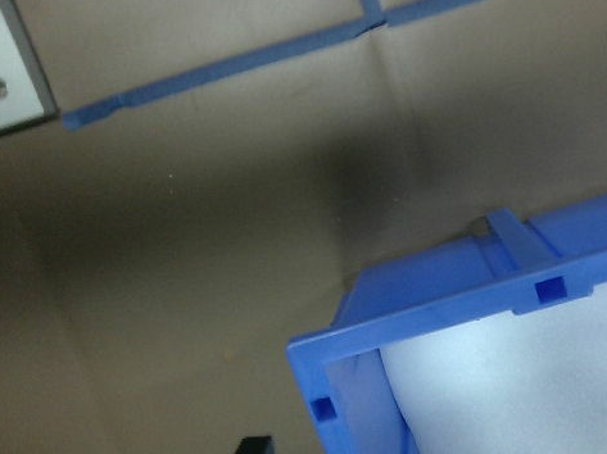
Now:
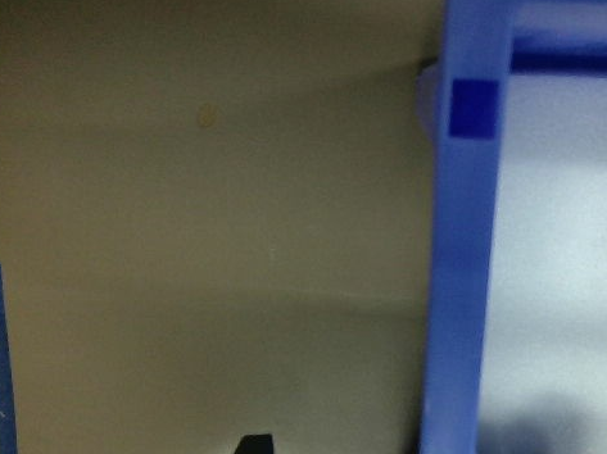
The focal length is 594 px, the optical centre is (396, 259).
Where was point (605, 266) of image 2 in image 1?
[502, 369]
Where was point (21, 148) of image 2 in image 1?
[124, 405]
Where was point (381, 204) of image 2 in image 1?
hidden
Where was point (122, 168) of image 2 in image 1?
[187, 398]
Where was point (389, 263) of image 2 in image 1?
hidden
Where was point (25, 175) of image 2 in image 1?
[131, 420]
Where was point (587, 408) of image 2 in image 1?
out of view
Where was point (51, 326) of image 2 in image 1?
out of view
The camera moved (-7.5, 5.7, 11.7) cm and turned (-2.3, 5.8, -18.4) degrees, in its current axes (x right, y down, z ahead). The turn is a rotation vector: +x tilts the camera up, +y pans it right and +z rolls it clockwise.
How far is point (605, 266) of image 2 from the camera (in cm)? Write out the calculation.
Match in image 1: (502, 369)
Lens distortion: small
With the camera's turn undone = (502, 369) rotated by (2.3, -5.8, 18.4) degrees = (406, 362)
Shift in x = 406 − 605 = -199 px
Pixels from centre = 406 − 396 = 10 px
Depth = (focal length × move right − pixels from centre × move ahead) ÷ shift = (594 × (-7.5) − 10 × 11.7) ÷ (-199) = (-4455 − 117) ÷ (-199) = -4572 ÷ (-199) = 23.0 cm
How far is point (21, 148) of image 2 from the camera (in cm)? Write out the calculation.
Match in image 1: (124, 405)
Lens distortion: small
With the camera's turn undone = (124, 405) rotated by (2.3, -5.8, 18.4) degrees = (20, 280)
Shift in y = 280 − 148 = 132 px
Pixels from centre = 280 − 259 = 21 px
Depth = (focal length × move down − pixels from centre × move ahead) ÷ shift = (594 × 5.7 − 21 × 11.7) ÷ 132 = (3385.8 − 245.7) ÷ 132 = 3140.1 ÷ 132 = 23.8 cm
